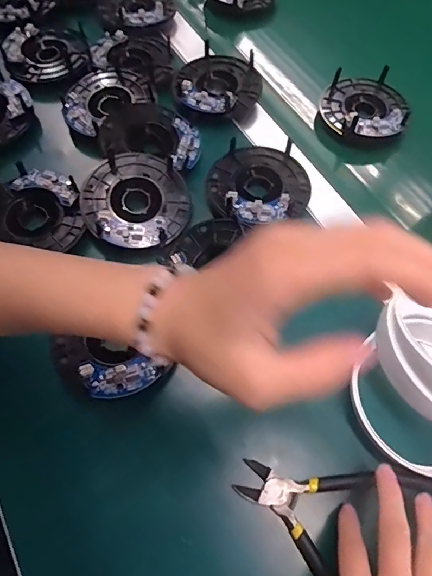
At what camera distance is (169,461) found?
0.394 m

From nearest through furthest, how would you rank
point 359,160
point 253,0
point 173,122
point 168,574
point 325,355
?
point 325,355 → point 168,574 → point 173,122 → point 359,160 → point 253,0

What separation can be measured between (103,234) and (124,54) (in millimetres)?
259

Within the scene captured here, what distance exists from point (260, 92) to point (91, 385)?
36.9 cm

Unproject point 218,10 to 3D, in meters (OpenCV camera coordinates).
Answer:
(0.004, -0.382, 0.573)

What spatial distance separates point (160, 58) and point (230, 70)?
8.6cm

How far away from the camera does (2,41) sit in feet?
1.623

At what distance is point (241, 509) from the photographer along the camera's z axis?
373 millimetres

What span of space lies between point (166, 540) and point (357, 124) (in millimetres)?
446

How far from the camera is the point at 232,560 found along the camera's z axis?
35.4cm

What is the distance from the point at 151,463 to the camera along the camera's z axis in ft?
1.298

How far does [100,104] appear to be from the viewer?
18.56 inches

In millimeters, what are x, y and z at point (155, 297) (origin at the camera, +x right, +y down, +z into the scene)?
(-28, 4, 201)

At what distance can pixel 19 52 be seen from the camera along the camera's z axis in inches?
19.50

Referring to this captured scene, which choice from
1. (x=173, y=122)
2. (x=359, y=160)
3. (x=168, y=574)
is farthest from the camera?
(x=359, y=160)

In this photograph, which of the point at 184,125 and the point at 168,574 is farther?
the point at 184,125

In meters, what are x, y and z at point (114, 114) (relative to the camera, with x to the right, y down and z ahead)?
(-0.111, -0.190, 0.462)

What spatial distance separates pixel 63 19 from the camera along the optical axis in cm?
52.2

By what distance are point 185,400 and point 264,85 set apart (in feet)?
1.176

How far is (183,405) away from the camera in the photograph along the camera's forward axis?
396 mm

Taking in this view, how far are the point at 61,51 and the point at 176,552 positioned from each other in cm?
54.6

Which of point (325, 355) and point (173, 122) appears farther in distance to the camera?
point (173, 122)

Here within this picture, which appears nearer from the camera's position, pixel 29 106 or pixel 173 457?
pixel 173 457
